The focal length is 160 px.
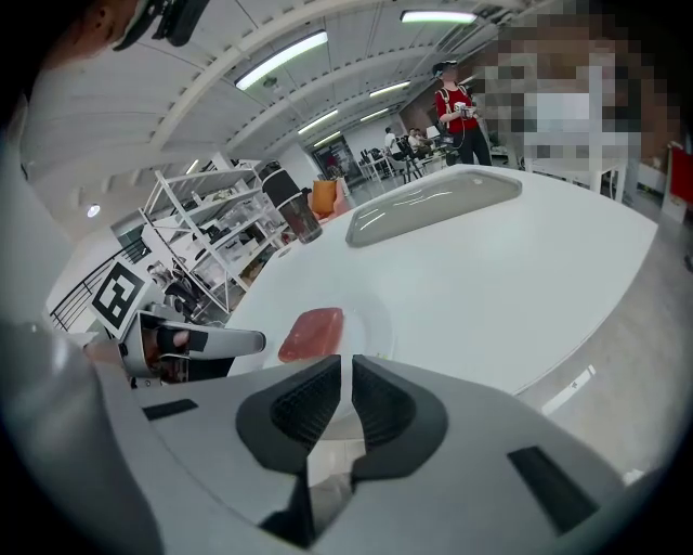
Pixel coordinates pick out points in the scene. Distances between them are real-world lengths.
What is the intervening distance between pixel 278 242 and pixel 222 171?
6.032 feet

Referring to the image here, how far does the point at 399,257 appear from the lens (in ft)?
0.740

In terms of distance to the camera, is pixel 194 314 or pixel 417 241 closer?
pixel 417 241

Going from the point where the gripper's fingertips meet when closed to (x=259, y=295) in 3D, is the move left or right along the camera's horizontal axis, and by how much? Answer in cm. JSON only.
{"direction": "left", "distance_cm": 20.7}

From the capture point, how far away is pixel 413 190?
426mm

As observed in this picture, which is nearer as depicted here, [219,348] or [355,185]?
[219,348]

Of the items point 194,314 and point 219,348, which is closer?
point 219,348

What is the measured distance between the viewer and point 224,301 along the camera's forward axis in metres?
1.886

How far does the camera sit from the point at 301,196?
1.455 ft

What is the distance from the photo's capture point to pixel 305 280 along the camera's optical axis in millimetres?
312

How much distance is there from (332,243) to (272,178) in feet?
0.825

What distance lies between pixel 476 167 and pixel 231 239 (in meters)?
2.146

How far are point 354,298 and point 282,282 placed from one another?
0.747 ft

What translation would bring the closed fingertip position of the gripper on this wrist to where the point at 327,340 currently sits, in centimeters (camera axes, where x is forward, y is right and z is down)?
(3.4, -0.9, 0.6)

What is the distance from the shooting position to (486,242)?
0.530 ft

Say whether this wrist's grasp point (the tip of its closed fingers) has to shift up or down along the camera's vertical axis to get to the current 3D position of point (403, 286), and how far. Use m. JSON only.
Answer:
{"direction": "up", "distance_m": 0.039}

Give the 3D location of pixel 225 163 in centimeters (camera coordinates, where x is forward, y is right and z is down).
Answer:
(244.1, -236.5, -221.2)

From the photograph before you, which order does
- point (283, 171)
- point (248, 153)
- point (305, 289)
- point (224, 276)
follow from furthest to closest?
point (248, 153) > point (224, 276) > point (283, 171) > point (305, 289)

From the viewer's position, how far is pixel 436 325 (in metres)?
0.128

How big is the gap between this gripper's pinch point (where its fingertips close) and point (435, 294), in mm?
113

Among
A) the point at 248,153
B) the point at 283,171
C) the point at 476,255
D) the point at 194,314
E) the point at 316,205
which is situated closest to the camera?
the point at 476,255

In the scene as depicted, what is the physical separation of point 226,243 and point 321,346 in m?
1.951

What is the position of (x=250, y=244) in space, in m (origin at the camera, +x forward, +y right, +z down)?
(2.169, -1.372, -0.440)

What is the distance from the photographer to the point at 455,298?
5.37 inches

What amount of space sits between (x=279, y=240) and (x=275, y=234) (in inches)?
36.22

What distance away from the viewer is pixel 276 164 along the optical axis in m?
0.384

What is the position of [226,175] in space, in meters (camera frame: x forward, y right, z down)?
(1.964, -1.819, -1.533)
